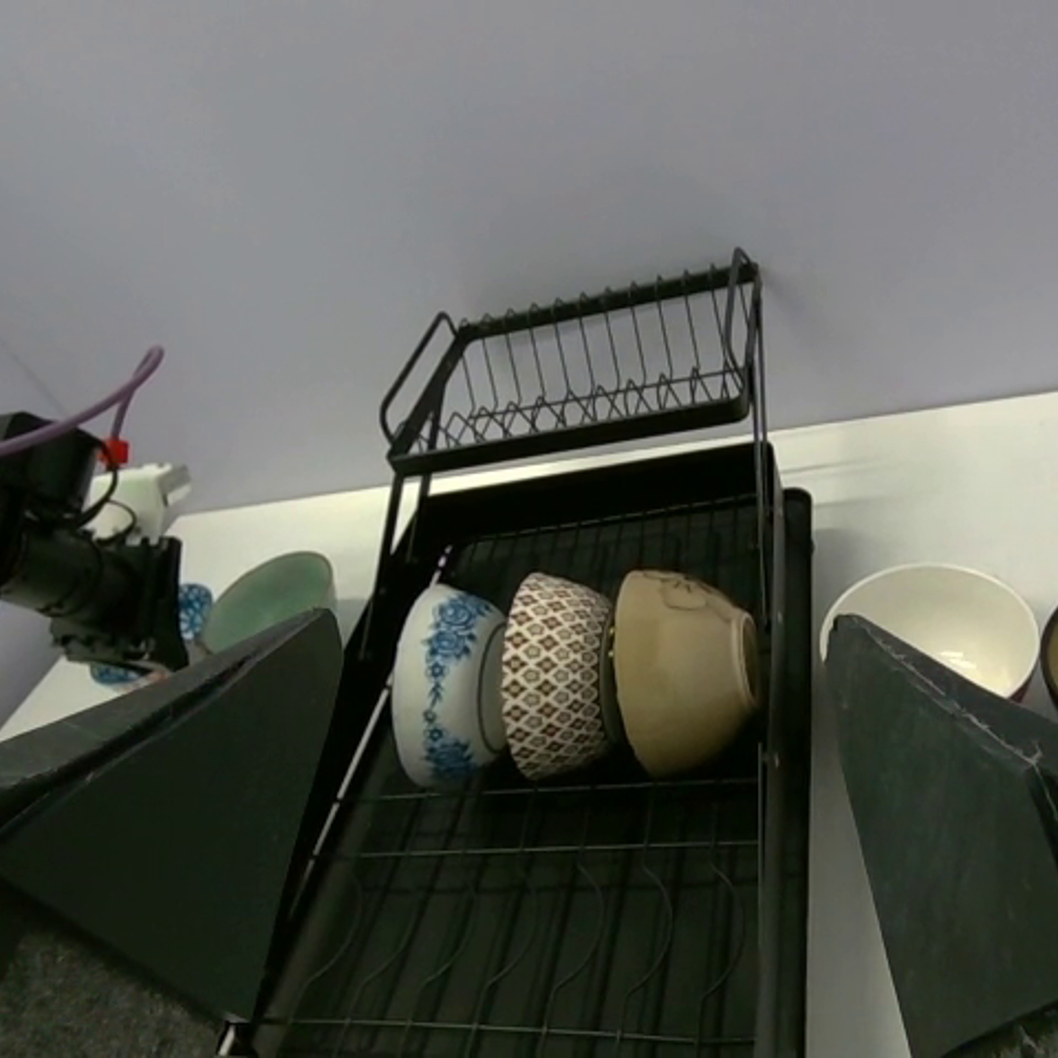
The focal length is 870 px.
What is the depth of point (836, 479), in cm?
70.2
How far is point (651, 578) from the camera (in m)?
0.461
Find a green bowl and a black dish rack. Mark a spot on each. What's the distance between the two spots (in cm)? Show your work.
Green bowl: pixel (289, 585), depth ≈ 76.1 cm
Black dish rack: pixel (602, 909), depth ≈ 45.5 cm
Difference in the image plane ≈ 31.5 cm
Depth difference = 76.1 − 45.5 = 30.6 cm
Straight-line distance = √(difference in the image plane² + depth difference²) = √(31.5² + 30.6²) = 43.9 cm
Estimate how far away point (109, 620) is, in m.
0.557
